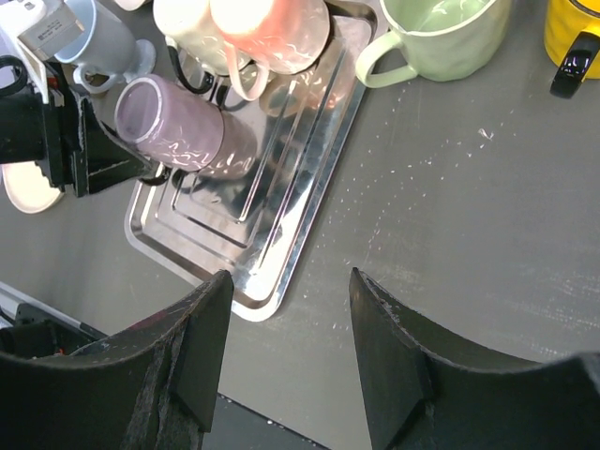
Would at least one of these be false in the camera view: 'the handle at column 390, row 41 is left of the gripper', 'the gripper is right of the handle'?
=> yes
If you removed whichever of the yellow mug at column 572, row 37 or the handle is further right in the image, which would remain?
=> the handle
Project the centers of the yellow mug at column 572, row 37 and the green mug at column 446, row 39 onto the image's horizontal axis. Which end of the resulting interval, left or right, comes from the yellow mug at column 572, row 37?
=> right
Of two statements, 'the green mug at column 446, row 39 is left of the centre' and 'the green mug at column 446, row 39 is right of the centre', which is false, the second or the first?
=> the first
